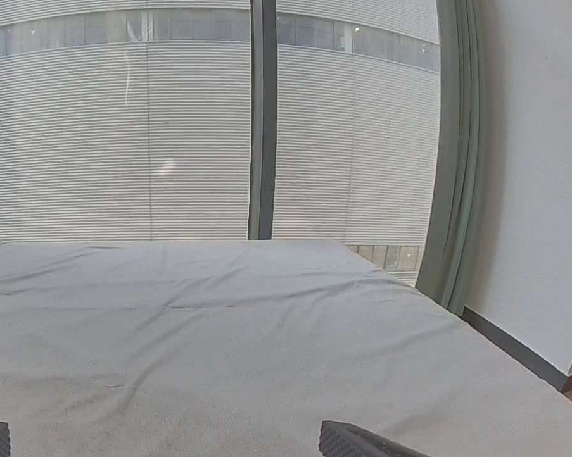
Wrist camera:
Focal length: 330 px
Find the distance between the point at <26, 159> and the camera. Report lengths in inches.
48

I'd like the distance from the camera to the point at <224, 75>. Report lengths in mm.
1471

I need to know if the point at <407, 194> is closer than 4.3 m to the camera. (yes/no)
yes

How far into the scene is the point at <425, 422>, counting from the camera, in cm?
48

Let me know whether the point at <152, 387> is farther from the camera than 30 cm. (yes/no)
yes

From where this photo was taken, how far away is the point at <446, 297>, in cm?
176

